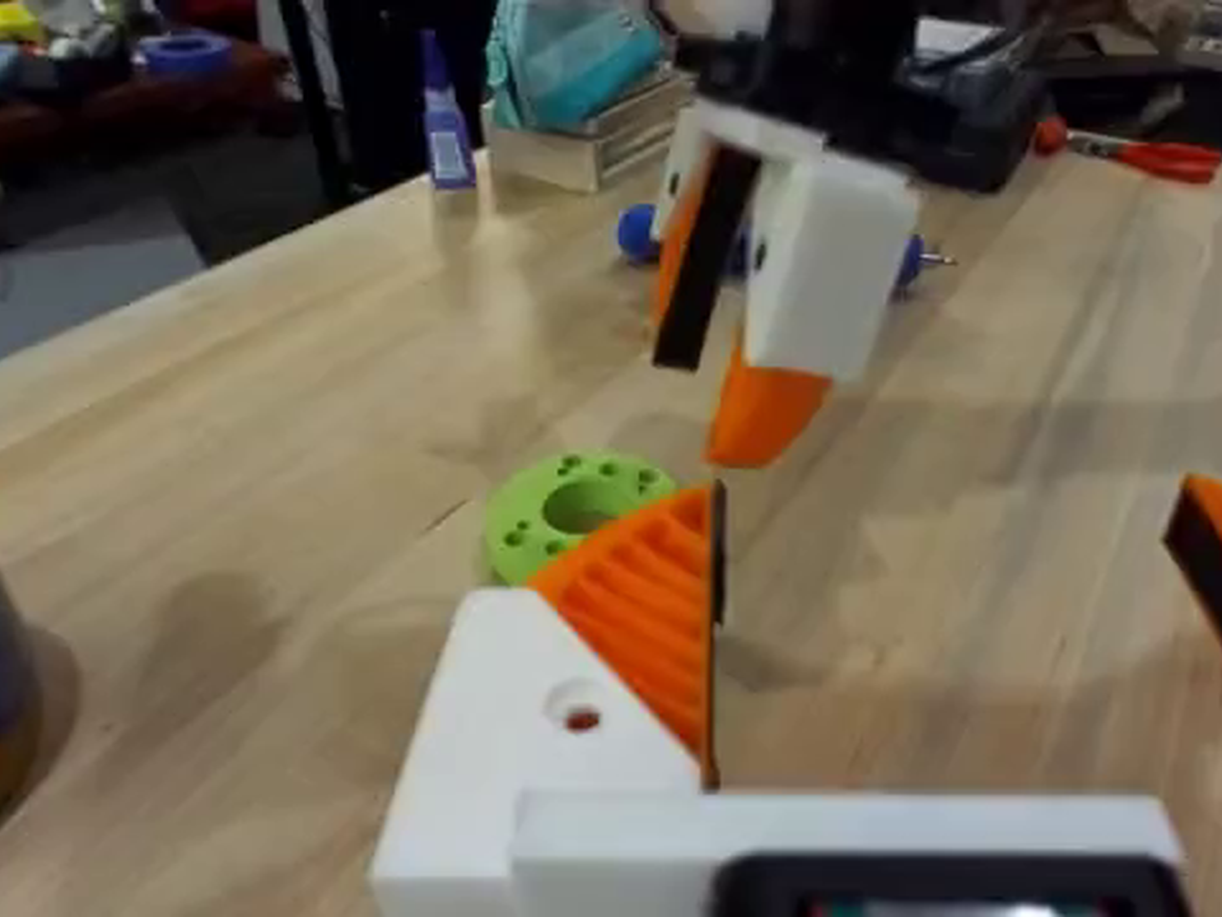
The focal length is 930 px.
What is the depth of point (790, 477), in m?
0.468
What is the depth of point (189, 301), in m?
0.599
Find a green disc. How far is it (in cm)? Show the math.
Position in the image: (579, 487)
Edges: (488, 547), (634, 459)
Apparent size = √((634 - 488)² + (547 - 459)²) = 170 px
Physical size ≈ 8.1 cm
Distance = focal length · physical size / apparent size = 930 · 8.1 / 170 = 44.3 cm
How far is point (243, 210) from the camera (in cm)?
276.7
